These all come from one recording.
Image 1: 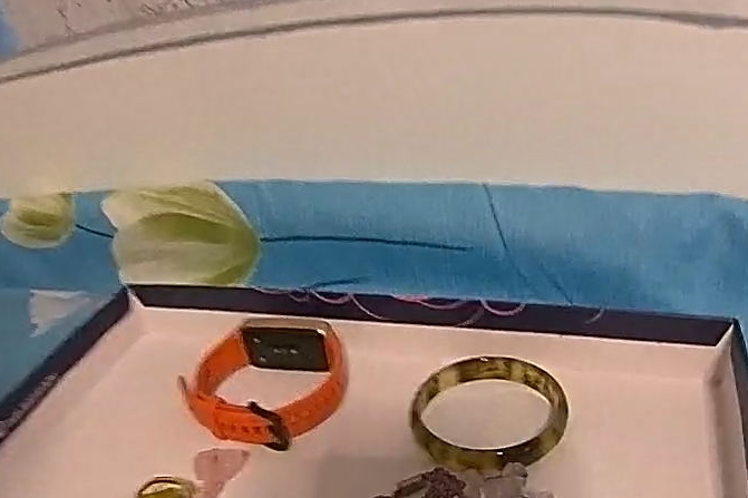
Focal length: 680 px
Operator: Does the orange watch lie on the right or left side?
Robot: left
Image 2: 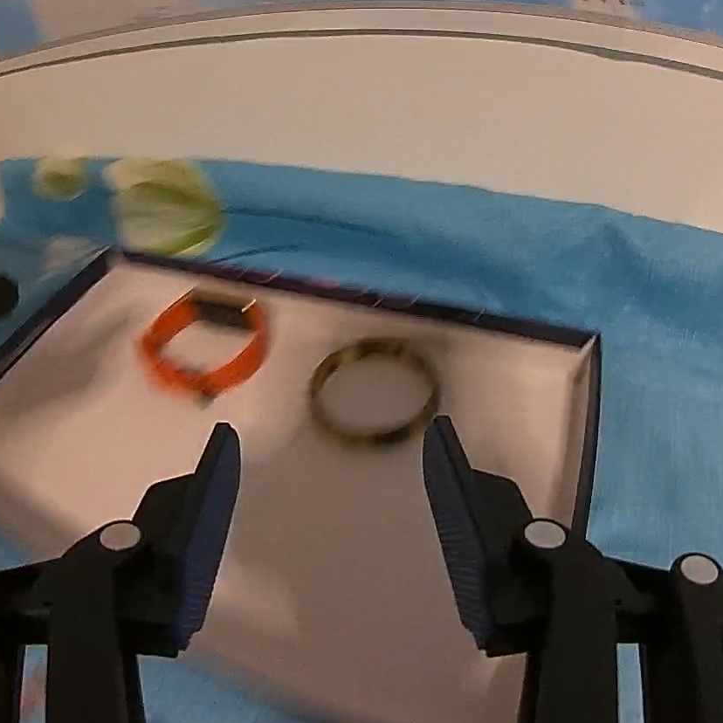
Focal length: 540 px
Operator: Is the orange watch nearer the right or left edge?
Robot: left
